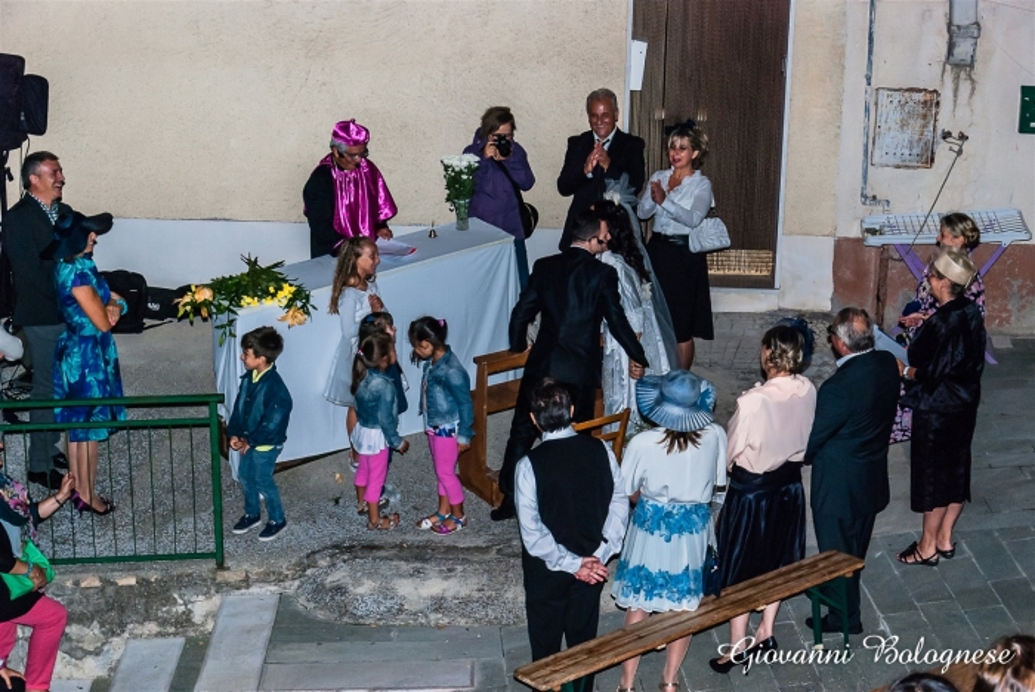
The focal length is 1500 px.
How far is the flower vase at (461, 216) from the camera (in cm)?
1018.0
